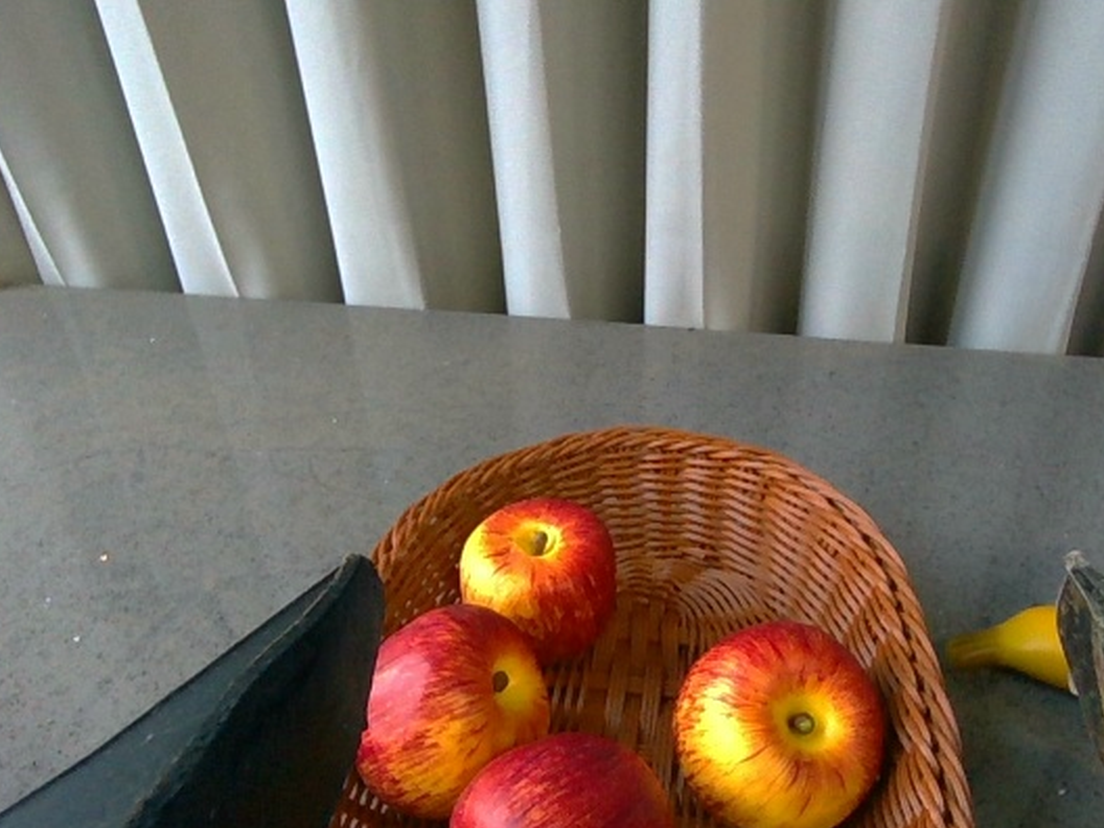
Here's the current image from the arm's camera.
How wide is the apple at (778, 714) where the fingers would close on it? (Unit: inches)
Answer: 2.8
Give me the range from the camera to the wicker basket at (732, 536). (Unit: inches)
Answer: 16.9
